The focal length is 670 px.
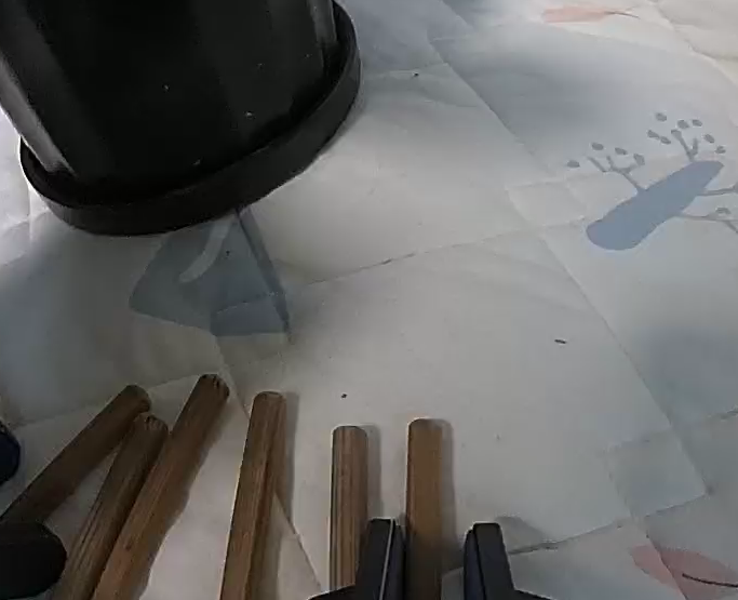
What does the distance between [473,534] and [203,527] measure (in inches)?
2.25

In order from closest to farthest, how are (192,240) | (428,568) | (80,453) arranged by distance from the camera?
(428,568), (80,453), (192,240)

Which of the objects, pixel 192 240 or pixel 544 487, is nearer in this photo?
pixel 544 487

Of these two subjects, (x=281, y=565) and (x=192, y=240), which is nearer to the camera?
(x=281, y=565)

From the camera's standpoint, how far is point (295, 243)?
0.169m

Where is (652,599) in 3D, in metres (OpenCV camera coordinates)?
(0.054, 0.057, 0.109)

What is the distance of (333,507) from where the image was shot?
12.8 cm

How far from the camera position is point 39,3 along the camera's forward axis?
120 mm

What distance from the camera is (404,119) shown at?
0.618ft

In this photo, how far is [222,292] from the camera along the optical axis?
16.4 cm

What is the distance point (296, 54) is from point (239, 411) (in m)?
0.093

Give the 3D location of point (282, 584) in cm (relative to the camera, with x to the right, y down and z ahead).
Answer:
(-1.8, 5.5, 12.2)

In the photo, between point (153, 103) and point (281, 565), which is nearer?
point (281, 565)

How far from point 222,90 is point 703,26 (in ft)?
0.516

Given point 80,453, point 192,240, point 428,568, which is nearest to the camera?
point 428,568

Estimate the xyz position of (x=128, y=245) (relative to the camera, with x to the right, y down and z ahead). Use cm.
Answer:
(-6.8, -1.6, 17.8)

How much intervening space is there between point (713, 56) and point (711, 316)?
104 mm

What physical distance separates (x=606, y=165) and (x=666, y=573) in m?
0.106

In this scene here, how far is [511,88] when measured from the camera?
0.624ft

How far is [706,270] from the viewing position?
146 millimetres

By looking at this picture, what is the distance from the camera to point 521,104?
7.30 inches

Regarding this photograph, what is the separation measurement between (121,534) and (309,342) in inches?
2.39

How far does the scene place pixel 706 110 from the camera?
175 millimetres
